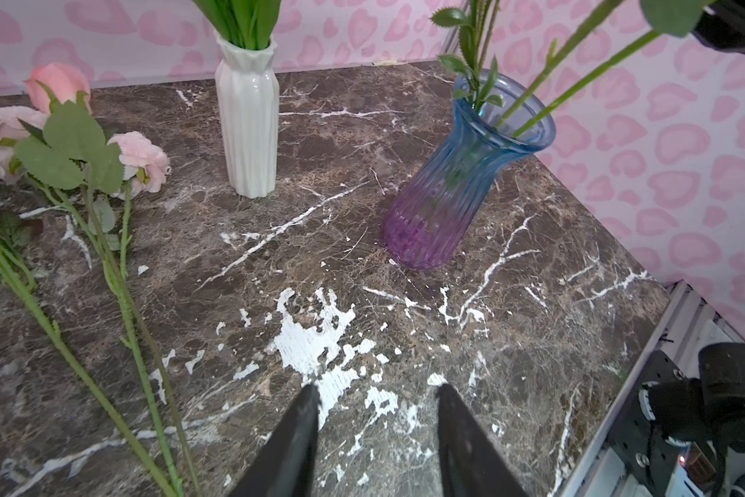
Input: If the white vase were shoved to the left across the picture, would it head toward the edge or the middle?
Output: the edge
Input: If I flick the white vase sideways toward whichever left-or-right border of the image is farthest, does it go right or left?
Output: right
